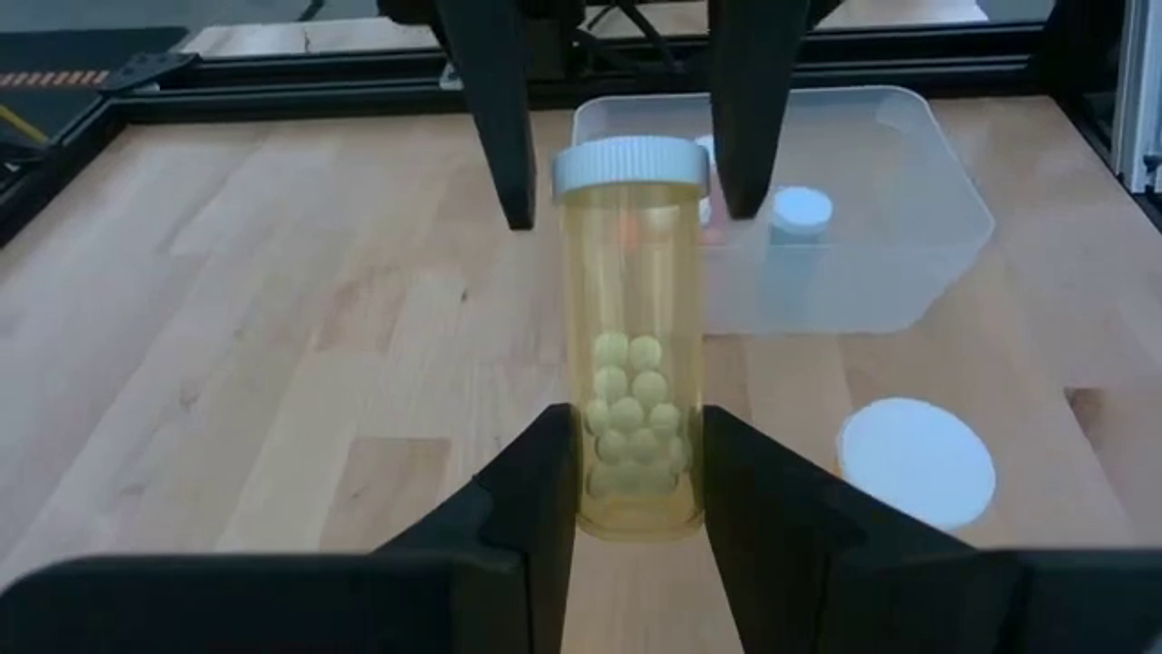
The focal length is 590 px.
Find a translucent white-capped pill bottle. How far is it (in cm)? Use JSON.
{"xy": [627, 178], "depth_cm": 8.9}
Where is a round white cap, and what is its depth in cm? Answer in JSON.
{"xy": [914, 455], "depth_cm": 18.3}
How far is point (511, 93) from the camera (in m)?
0.09
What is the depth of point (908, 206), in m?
0.31
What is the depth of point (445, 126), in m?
0.45
